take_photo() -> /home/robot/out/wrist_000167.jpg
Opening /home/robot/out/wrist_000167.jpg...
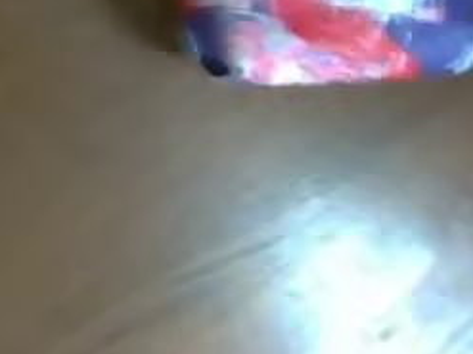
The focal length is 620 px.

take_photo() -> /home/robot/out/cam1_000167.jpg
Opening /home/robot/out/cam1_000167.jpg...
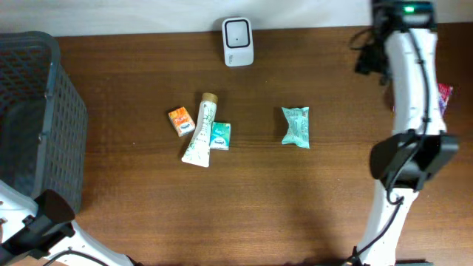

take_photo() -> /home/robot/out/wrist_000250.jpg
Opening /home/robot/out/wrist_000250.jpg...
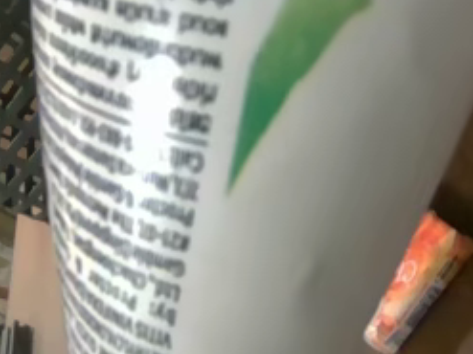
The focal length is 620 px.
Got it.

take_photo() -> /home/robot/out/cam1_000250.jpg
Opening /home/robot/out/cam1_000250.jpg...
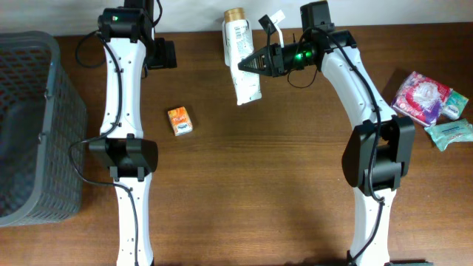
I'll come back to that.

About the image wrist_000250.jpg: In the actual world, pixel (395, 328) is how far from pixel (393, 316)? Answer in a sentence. In the real scene, pixel (395, 328) and pixel (393, 316) are separated by 0.006 meters, point to point.
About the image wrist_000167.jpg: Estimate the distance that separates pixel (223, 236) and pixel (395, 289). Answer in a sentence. The distance from pixel (223, 236) to pixel (395, 289) is 0.110 meters.
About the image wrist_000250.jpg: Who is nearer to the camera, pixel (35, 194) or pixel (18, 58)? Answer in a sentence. From the camera's viewpoint, the closer of pixel (35, 194) and pixel (18, 58) is pixel (18, 58).
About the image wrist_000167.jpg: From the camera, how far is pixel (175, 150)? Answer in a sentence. The distance from the camera to pixel (175, 150) is 0.292 meters.
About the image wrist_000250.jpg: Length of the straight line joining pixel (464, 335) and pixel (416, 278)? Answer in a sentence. The segment joining pixel (464, 335) and pixel (416, 278) has a length of 0.035 meters.
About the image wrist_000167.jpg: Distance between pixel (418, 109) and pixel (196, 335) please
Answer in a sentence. Pixel (418, 109) and pixel (196, 335) are 0.166 meters apart.
